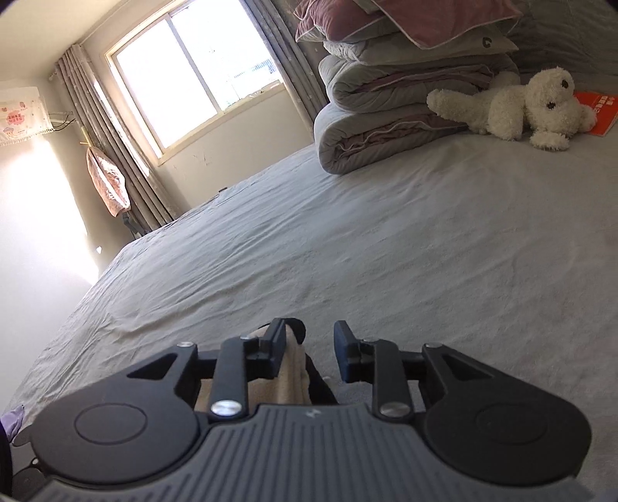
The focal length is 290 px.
Estimate the distance from the camera to pixel (310, 77). Report lengths in meters. Answer: 1.94
how much farther is pixel (216, 171) compared to pixel (290, 261)
Report lengths in meters. Answer: 1.96
Find the distance between pixel (328, 376) and the camera. Report lengths in meters. Answer: 0.22
What is the depth value of pixel (118, 136) (meters)? Answer: 1.99
What's the 3D distance pixel (216, 171) to pixel (328, 376) (meters)? Answer: 2.48
Tell me how far into the scene pixel (227, 439) sits, measured from the camera. Report lengths in meters. Answer: 0.05
What's the z-distance of pixel (185, 70) from the camera (meters)? Answer: 2.02
